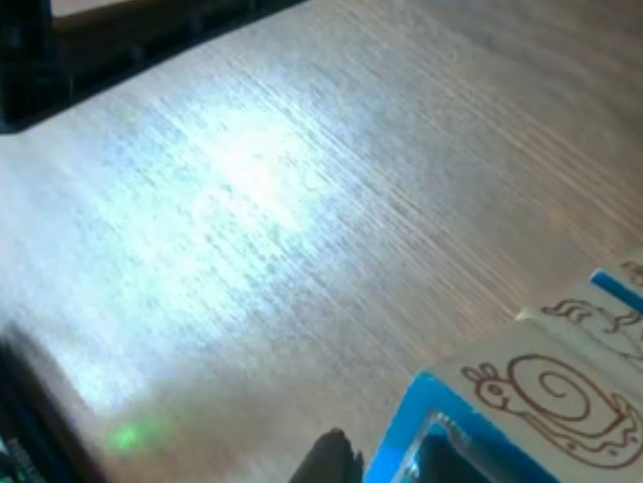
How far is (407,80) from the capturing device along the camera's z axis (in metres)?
0.235

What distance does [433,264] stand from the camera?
0.238 meters

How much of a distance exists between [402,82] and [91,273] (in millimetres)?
214

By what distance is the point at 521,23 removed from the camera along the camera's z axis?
0.676 ft

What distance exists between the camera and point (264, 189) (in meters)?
0.287

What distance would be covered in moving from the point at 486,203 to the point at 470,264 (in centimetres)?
2.1

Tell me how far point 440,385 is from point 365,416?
16.8 cm

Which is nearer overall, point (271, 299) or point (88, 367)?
point (271, 299)

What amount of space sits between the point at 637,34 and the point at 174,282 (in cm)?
22.5

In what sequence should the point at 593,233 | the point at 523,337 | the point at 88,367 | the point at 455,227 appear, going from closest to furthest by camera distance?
the point at 523,337
the point at 593,233
the point at 455,227
the point at 88,367

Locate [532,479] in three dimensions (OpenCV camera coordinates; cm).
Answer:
(2.9, 3.2, 9.6)

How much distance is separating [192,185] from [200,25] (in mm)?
160

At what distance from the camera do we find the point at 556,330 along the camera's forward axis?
0.418ft

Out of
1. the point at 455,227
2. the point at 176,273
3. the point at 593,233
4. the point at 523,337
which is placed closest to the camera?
the point at 523,337

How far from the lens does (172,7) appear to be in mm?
158

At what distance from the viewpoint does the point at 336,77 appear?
25.5cm

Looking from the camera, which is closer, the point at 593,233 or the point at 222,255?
the point at 593,233

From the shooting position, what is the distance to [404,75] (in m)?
0.236

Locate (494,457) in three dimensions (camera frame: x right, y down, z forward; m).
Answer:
(0.024, 0.030, 0.099)

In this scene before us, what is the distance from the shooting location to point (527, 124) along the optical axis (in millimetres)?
209

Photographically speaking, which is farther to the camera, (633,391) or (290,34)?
(290,34)

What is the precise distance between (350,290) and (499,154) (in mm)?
79

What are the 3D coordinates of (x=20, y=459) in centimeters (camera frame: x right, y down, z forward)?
(-16.2, 11.8, 40.6)
